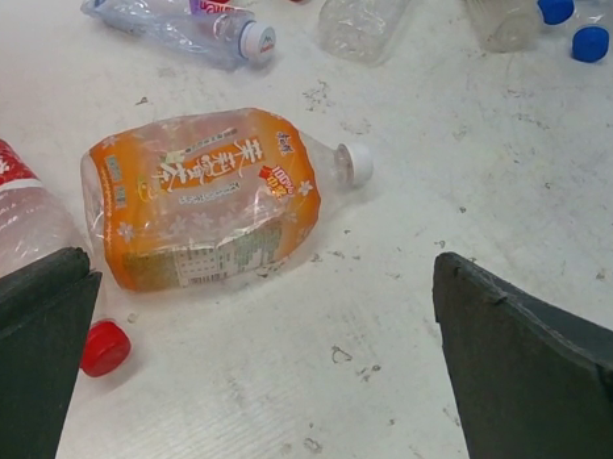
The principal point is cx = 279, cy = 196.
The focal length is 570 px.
From the gripper's fingertips, what is the position of the orange label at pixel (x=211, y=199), in inches? Axes: x right, y down, z forward.
(-1.5, -0.6, 8.6)
